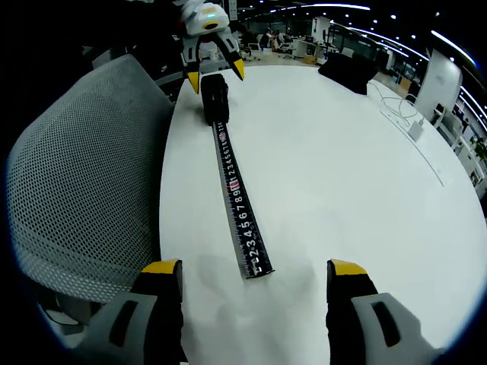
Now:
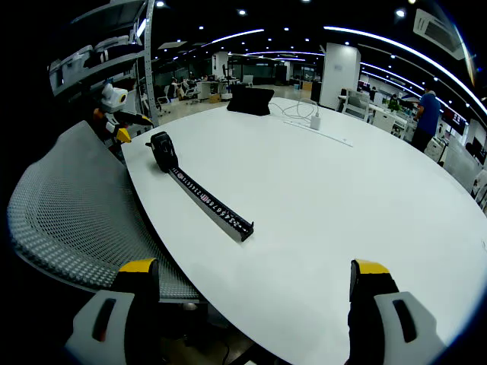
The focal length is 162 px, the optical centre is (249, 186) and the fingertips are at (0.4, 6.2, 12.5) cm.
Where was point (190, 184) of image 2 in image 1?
[227, 154]
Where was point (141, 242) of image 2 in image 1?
[134, 209]
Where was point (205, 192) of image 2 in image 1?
[240, 173]
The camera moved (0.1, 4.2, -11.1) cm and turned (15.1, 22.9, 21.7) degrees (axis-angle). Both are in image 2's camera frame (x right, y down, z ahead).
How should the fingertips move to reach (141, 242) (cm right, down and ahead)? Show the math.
In image 1: (134, 209)
Lens distortion: noticeable, but triangulation still works here
With the camera's turn undone = (134, 209) rotated by (-15.1, -22.9, -21.7) degrees = (-3, 377)
Disparity in x = -3 - 141 = -144 px
Pixels from centre = -3 - 249 = -252 px
Depth = (focal length * move right - pixels from centre * move ahead) / disparity = (162 * 0.1 - (-252) * (-11.1)) / (-144) = (16.2 - 2797.2) / (-144) = -2781 / (-144) = 19.3 cm
Right of the camera ≈ -16.2 cm
Down from the camera ≈ 8.4 cm
From the fingertips = (right, down, depth) - fingertips = (-16.2, 8.4, 19.3) - (0.4, 6.2, 12.5) = (-16.6, 2.2, 6.8) cm
Between the fingers? no
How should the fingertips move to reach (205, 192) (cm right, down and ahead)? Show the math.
In image 1: (240, 173)
Lens distortion: small
With the camera's turn undone = (240, 173) rotated by (-15.1, -22.9, -21.7) degrees = (174, 235)
Disparity in y = 235 - 192 = 43 px
Pixels from centre = 235 - 186 = 49 px
Depth = (focal length * move down - pixels from centre * move ahead) / disparity = (162 * 4.2 - 49 * (-11.1)) / 43 = (680.4 - (-543.9)) / 43 = 1224.3 / 43 = 28.5 cm
Right of the camera ≈ -8.1 cm
Down from the camera ≈ 0.9 cm
From the fingertips = (right, down, depth) - fingertips = (-8.1, 0.9, 28.5) - (0.4, 6.2, 12.5) = (-8.5, -5.3, 16.0) cm
Between the fingers? no
